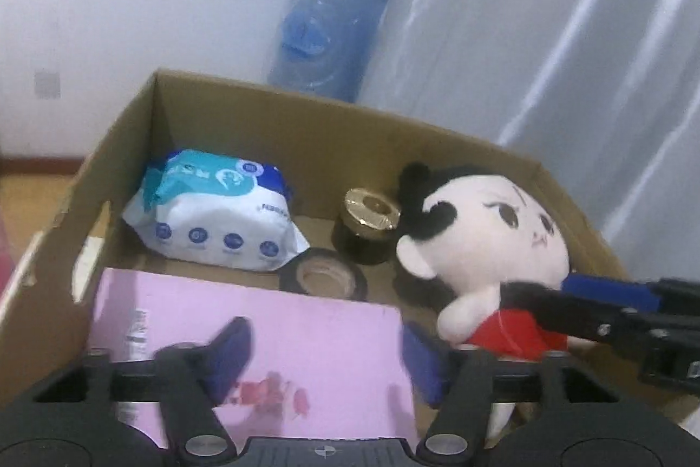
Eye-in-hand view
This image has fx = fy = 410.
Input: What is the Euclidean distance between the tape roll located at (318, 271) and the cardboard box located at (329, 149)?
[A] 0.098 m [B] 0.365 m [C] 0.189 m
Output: A
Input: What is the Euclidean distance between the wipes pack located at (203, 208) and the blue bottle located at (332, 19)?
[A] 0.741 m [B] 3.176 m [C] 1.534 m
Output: A
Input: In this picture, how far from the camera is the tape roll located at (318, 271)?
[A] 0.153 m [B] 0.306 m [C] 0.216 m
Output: B
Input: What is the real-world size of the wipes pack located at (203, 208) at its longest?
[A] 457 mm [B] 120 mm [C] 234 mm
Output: B
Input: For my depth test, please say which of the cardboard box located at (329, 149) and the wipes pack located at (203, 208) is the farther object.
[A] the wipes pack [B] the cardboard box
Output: B
